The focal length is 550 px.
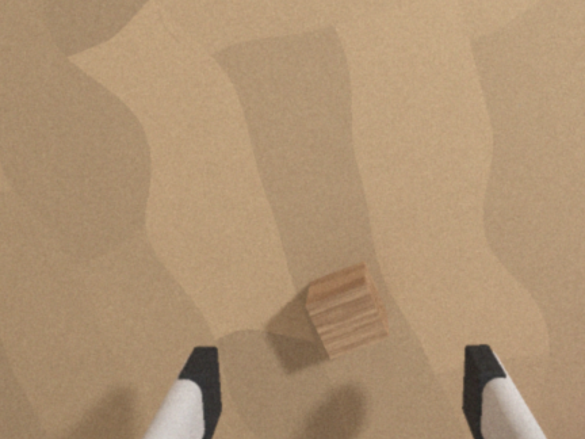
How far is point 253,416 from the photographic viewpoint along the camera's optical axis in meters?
0.238

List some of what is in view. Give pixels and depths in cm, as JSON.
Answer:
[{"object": "block", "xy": [347, 310], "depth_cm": 19.5}]

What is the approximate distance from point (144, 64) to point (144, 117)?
0.019 metres

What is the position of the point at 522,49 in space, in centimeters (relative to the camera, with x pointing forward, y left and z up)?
(18.5, -8.0, 5.9)

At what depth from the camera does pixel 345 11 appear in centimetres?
18.9

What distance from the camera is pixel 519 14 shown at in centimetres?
18.2

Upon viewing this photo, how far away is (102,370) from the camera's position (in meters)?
0.241

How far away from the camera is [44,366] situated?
0.801 ft

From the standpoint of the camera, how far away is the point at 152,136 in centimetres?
21.0

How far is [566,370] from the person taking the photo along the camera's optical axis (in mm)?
215

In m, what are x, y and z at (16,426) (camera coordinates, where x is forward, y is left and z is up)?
(0.255, 0.124, -0.093)

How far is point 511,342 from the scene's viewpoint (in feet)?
0.704

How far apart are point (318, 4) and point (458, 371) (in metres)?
0.153
